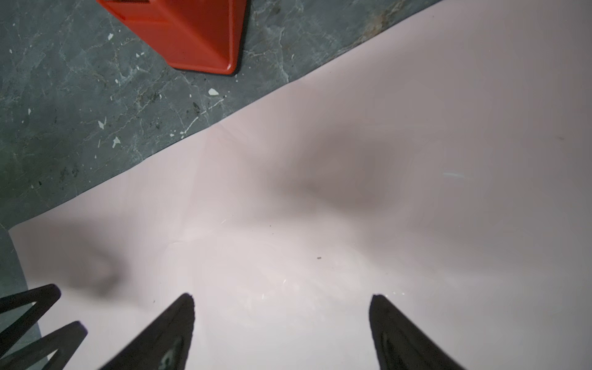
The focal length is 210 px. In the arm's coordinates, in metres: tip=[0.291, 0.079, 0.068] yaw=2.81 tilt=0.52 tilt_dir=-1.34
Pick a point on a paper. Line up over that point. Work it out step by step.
Paper: at (384, 161)
Where the gripper would land: (305, 257)
Gap right in the image ≈ 0.053 m
Gap up in the image ≈ 0.063 m
Image right, in the arm's axes = (cos(yaw), sin(yaw)) = (cos(2.81), sin(2.81)) = (-0.946, 0.326)
Image up, in the arm's axes = (-sin(yaw), cos(yaw)) = (-0.326, -0.946)
Move = gap right × image right + gap up × image up = 0.053 × (-0.946, 0.326) + 0.063 × (-0.326, -0.946) = (-0.071, -0.042) m
Target = tip + move = (0.291, 0.079) + (-0.071, -0.042) = (0.220, 0.037) m
Length of the move = √((-0.071)² + (-0.042)²) = 0.082 m
Already lined up (within 0.02 m)? 0.082 ≥ 0.02, so no
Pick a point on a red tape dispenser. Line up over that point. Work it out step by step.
Red tape dispenser: at (191, 34)
Where the gripper would land: (305, 257)
Gap right in the image ≈ -0.054 m
Gap up in the image ≈ 0.129 m
Image right, in the arm's axes = (cos(yaw), sin(yaw)) = (cos(2.81), sin(2.81)) = (-0.946, 0.326)
Image up, in the arm's axes = (-sin(yaw), cos(yaw)) = (-0.326, -0.946)
Move = gap right × image right + gap up × image up = -0.054 × (-0.946, 0.326) + 0.129 × (-0.326, -0.946) = (0.009, -0.140) m
Target = tip + move = (0.291, 0.079) + (0.009, -0.140) = (0.300, -0.061) m
Length of the move = √(0.009² + (-0.140)²) = 0.140 m
Already lined up (within 0.02 m)? 0.140 ≥ 0.02, so no
